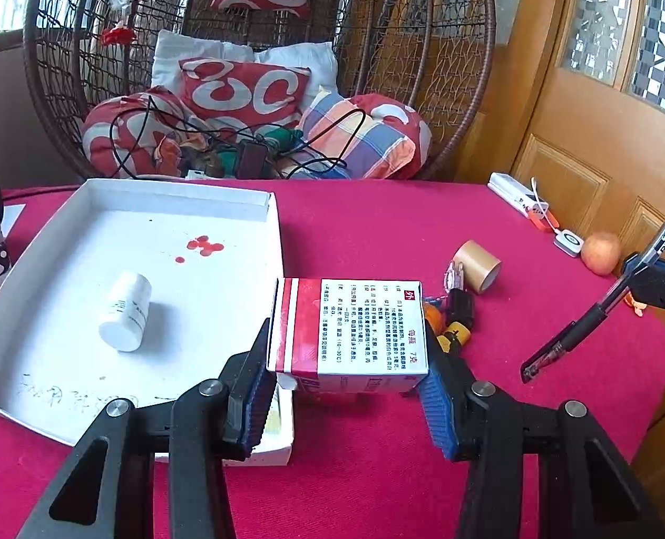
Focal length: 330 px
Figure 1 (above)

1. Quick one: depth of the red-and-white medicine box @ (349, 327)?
98 mm
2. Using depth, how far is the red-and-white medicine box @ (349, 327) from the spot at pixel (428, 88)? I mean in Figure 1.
848 mm
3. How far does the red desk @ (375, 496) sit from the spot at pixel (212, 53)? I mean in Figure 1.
1052 mm
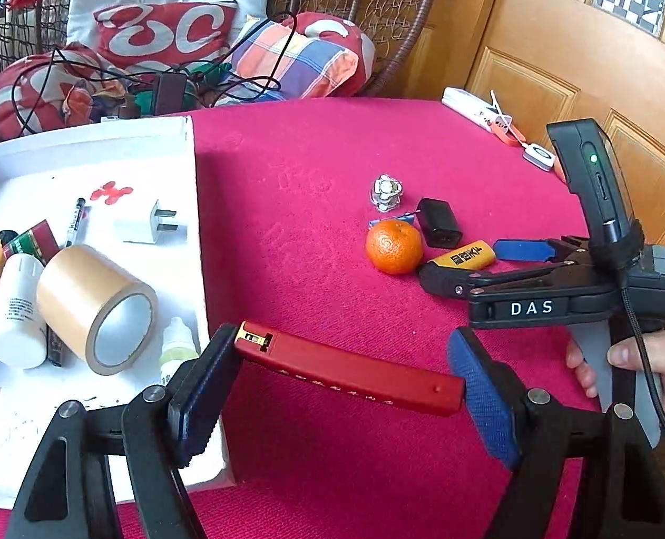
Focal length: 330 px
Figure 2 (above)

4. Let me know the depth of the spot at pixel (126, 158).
265 mm
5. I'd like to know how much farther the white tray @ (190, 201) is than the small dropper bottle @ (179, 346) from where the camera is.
43 mm
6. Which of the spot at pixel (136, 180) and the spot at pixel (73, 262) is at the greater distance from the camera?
the spot at pixel (136, 180)
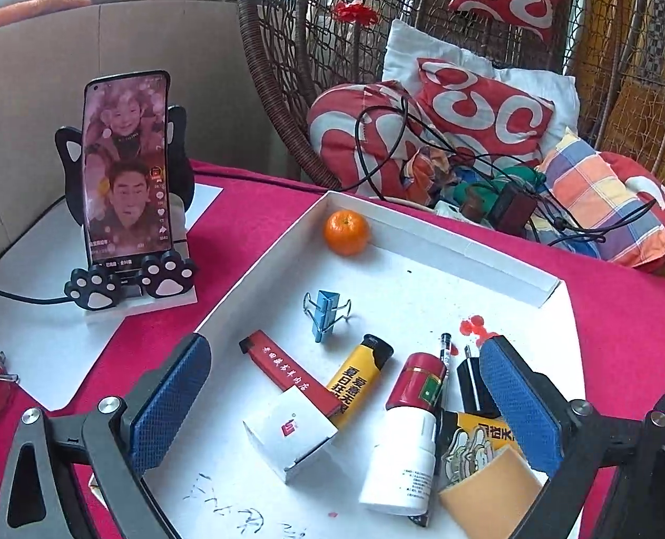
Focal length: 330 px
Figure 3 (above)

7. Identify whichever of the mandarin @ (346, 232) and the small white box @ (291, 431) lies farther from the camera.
the mandarin
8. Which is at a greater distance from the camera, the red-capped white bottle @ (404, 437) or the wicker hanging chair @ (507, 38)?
the wicker hanging chair
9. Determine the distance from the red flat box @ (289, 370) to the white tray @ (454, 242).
193 mm
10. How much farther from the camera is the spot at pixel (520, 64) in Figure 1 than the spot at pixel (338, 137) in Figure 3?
196 mm
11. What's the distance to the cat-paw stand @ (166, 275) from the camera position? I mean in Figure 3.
212 mm
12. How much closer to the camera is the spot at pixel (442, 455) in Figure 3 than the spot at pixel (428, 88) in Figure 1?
579 mm
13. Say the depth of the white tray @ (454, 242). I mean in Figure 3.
289 mm
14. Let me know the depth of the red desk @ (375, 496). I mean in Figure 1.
179 mm
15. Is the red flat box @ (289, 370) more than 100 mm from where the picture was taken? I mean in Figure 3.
yes
